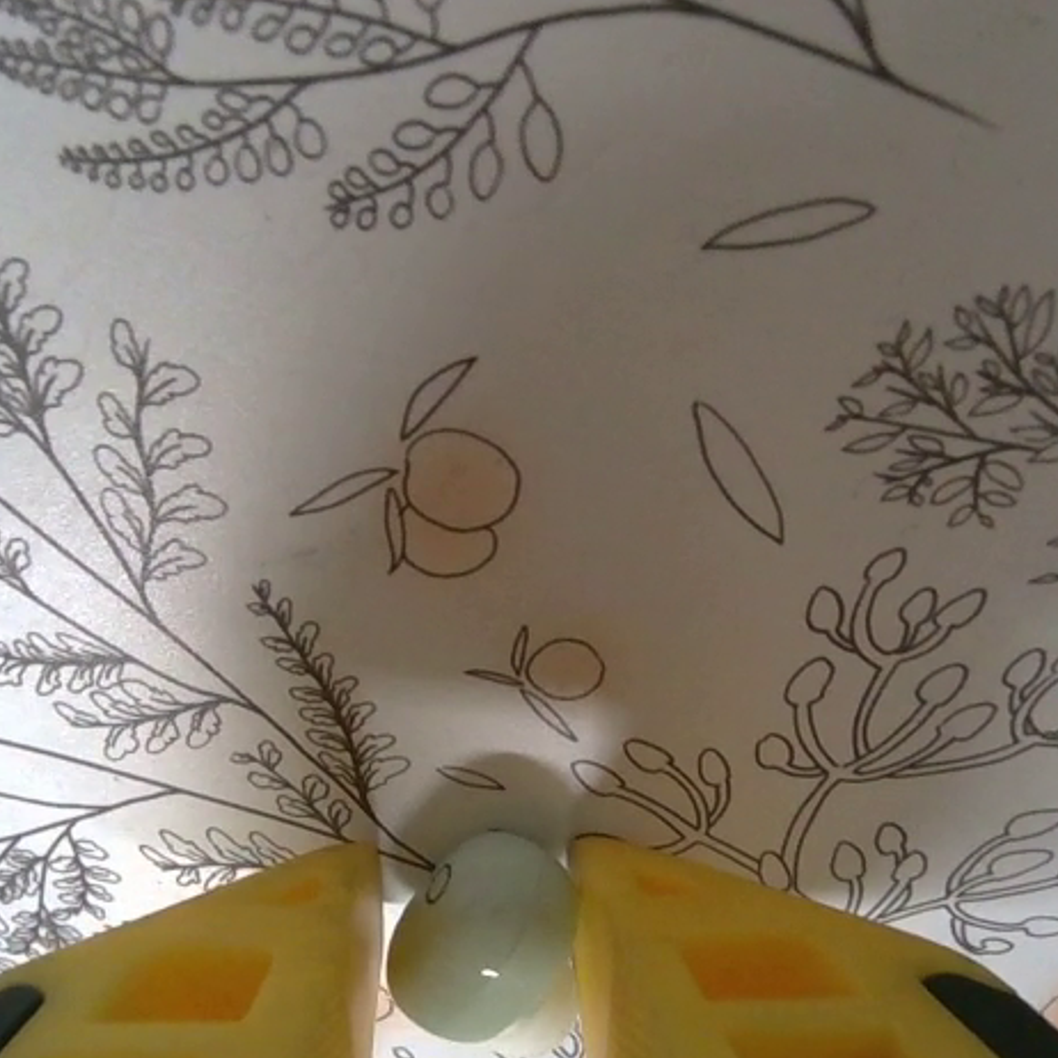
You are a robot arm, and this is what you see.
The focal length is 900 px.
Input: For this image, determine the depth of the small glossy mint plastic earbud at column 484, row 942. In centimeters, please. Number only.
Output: 8.7
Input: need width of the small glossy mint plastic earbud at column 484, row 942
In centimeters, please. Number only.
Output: 1.8
